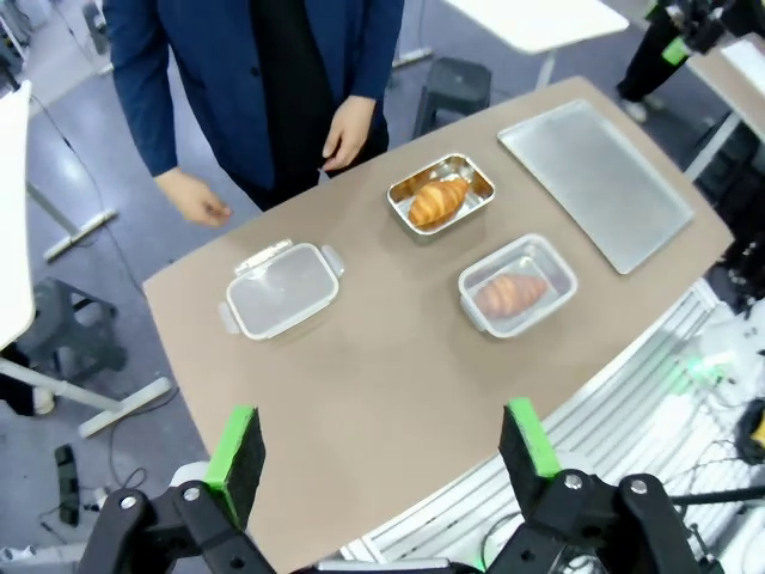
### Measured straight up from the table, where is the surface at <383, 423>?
0.0 cm

